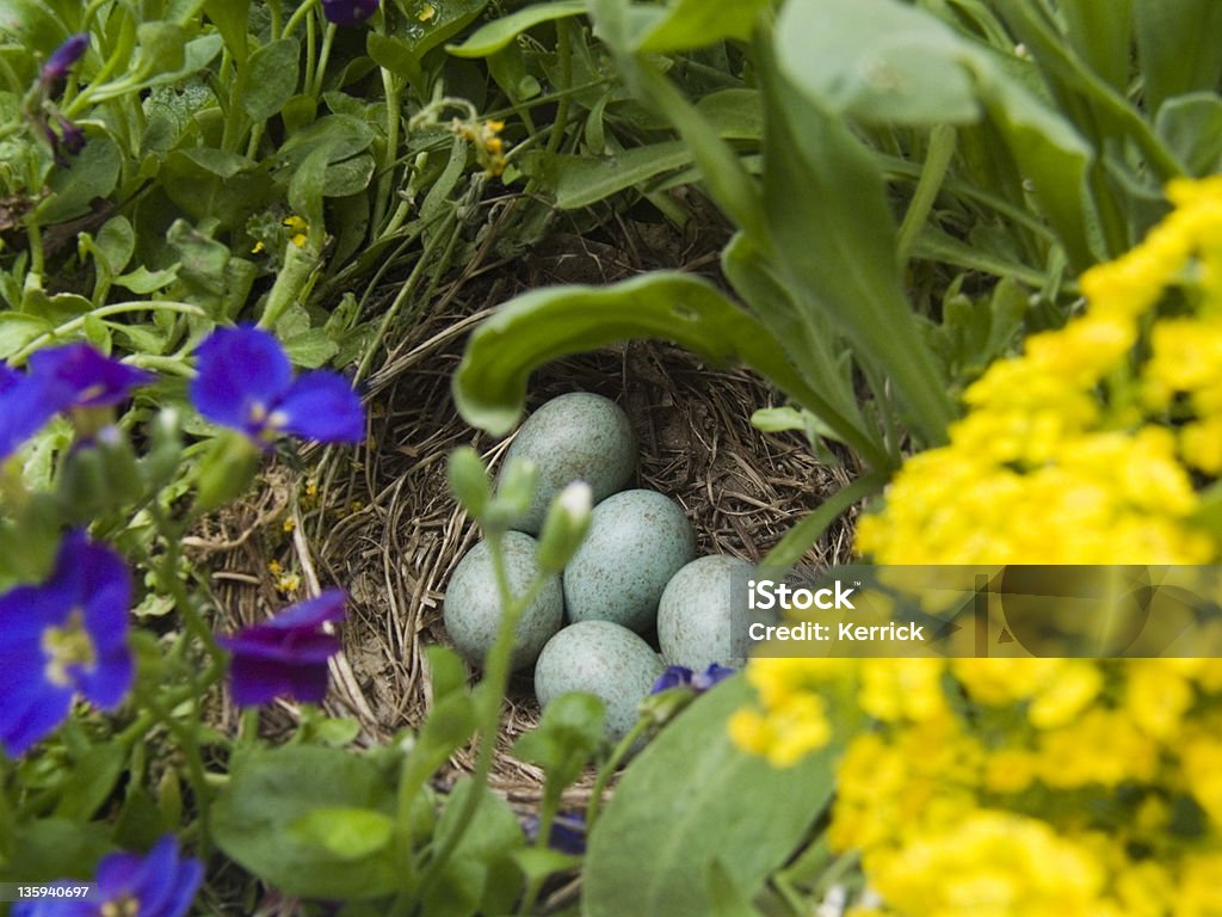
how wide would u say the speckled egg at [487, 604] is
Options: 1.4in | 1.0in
1.0in
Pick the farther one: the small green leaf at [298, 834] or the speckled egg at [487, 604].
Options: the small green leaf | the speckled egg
the speckled egg
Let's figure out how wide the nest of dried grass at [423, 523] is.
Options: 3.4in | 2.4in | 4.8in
4.8in
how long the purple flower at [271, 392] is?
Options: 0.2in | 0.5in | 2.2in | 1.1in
1.1in
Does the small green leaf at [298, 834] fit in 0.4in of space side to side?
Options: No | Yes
No
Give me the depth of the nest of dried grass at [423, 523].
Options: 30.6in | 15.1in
15.1in
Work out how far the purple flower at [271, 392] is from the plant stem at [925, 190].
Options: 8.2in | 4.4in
4.4in
